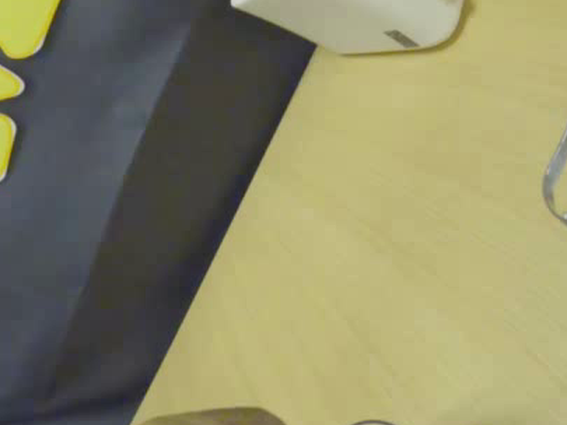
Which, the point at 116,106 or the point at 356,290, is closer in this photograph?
the point at 356,290

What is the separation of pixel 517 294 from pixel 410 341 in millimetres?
108

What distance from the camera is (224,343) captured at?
608 millimetres

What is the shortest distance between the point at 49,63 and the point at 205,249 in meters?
0.400

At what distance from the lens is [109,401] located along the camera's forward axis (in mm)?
838

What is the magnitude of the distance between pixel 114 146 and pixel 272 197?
227 millimetres

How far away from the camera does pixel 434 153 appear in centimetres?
42.9

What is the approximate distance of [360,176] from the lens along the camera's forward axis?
508 mm

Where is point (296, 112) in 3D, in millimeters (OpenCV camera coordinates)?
(27, -169, 676)

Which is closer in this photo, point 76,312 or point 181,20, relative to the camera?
point 181,20

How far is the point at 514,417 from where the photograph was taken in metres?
0.257

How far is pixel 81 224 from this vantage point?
640 millimetres

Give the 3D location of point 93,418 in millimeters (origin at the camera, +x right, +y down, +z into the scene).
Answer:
(-410, 506, 852)

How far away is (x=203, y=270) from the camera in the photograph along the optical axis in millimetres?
751

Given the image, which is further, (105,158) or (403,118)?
(105,158)

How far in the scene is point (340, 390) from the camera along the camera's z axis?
400mm

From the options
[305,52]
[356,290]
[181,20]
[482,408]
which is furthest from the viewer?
[305,52]

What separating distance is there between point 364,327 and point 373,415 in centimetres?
9.2

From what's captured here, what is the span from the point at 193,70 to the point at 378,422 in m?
0.508

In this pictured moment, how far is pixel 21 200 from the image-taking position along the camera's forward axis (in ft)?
1.963

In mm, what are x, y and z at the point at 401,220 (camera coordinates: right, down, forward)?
(112, 2, 435)

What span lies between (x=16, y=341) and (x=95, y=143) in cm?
44.3

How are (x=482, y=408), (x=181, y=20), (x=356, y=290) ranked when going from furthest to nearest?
(x=181, y=20), (x=356, y=290), (x=482, y=408)
